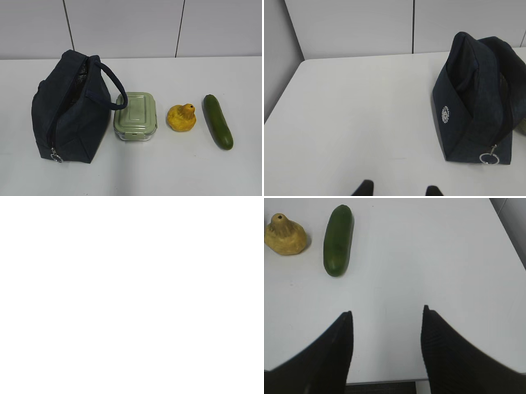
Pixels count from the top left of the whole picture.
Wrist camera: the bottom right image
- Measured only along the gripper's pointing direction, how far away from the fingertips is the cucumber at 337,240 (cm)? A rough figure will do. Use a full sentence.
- Along the gripper's pointing direction, the cucumber at 337,240 lies ahead of the fingertips by 30 centimetres.
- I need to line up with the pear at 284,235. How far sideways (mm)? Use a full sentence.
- In the left-right direction, the pear at 284,235 is displaced from the claw by 177 millimetres left.
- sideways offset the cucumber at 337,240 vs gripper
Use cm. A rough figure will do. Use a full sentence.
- The left/right displacement of the cucumber at 337,240 relative to the tool tip is 9 centimetres left.
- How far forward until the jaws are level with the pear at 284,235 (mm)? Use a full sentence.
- Ignoring sideways offset, the pear at 284,235 is ahead of the fingertips along the gripper's pointing direction by 292 millimetres.
